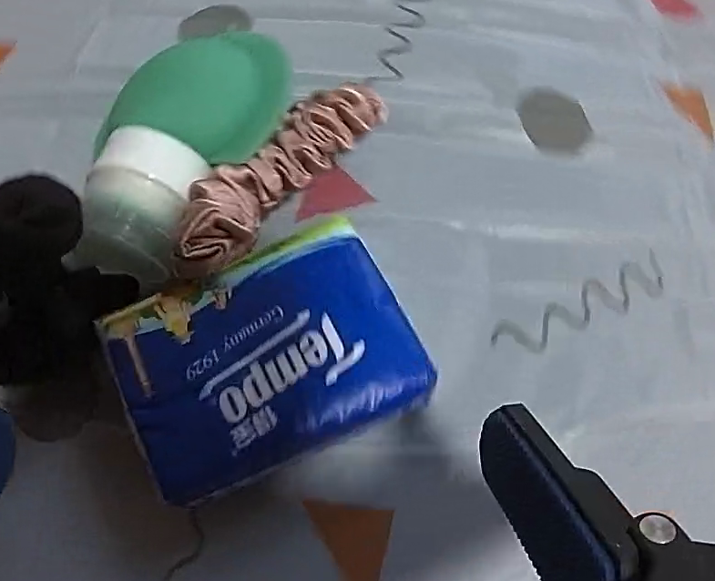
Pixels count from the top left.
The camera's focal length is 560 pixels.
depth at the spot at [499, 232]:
18 centimetres
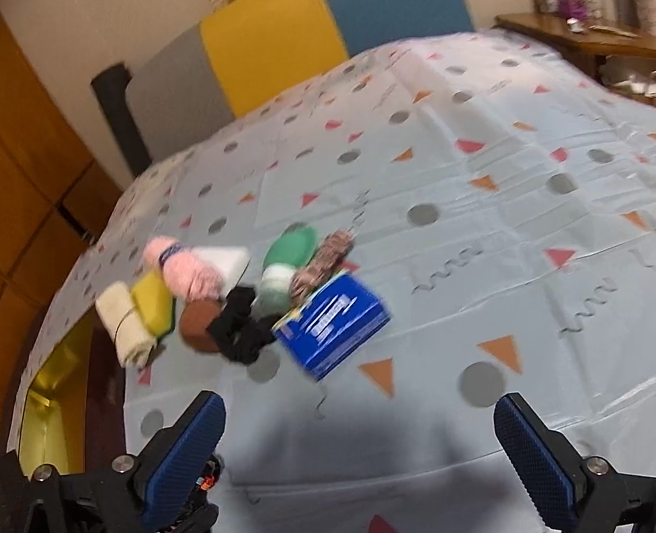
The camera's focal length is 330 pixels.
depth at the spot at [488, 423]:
16 centimetres
